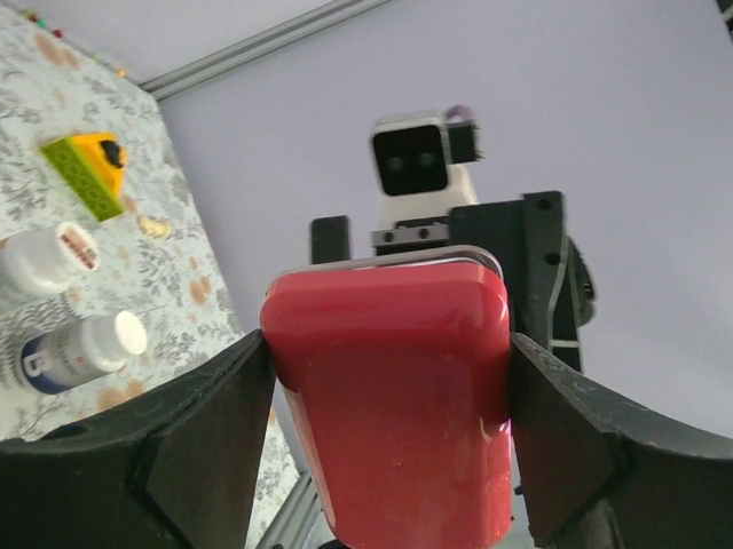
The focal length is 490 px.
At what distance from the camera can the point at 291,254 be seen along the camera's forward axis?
891mm

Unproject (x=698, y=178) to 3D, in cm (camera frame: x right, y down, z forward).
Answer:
(55.5, -16.0, 78.6)

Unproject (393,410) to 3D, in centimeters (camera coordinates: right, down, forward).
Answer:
(0.7, 3.6, 12.9)

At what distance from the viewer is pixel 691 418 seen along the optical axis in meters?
0.794

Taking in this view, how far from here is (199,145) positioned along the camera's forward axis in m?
0.907

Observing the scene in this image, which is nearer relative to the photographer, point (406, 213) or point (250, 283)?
point (406, 213)

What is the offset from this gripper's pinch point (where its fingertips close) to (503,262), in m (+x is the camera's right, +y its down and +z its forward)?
(0.063, -0.026, 0.100)

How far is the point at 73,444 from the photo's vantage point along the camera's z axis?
0.209 feet

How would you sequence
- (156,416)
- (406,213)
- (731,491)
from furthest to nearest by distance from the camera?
(406,213) → (156,416) → (731,491)

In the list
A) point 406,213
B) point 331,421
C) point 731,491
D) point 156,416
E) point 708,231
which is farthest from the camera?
point 708,231

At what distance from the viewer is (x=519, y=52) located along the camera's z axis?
0.828 m

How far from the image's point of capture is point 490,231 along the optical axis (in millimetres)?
256

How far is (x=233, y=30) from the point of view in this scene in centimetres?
82.4

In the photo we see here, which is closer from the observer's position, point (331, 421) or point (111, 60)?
point (331, 421)

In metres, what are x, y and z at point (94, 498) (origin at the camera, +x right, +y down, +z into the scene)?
(-0.031, 0.026, 0.058)

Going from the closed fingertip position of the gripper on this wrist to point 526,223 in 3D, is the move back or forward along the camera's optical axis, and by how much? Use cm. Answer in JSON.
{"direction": "forward", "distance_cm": 8.7}

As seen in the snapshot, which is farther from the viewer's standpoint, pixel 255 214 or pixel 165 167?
pixel 255 214

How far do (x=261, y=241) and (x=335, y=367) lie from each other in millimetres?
796

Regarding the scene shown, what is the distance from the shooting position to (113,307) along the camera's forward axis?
0.554 metres

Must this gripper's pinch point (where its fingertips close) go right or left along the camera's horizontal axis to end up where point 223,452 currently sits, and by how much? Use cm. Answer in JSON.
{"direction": "left", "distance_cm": 3.5}

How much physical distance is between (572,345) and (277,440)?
0.690m

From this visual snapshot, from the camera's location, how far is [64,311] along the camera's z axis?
1.576ft

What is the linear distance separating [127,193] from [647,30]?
0.854m

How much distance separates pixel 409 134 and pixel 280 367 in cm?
17.8

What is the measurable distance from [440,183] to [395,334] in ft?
0.602

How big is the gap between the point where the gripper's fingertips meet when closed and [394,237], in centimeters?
13.8

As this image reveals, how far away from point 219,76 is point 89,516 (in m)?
0.949
